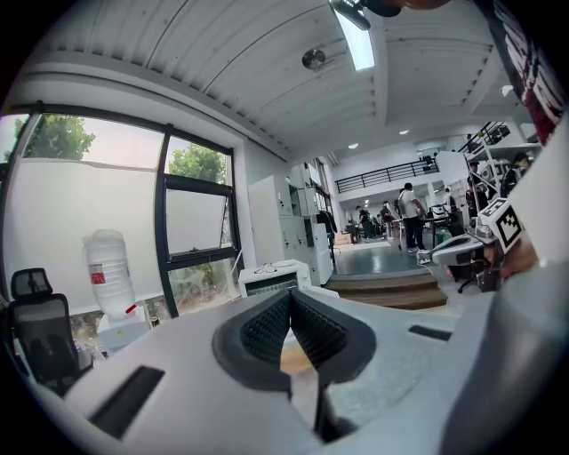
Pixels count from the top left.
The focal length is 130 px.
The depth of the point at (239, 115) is 4.9ft.
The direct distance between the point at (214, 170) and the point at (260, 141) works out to 2.9ft.
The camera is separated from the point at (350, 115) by 5.6ft.
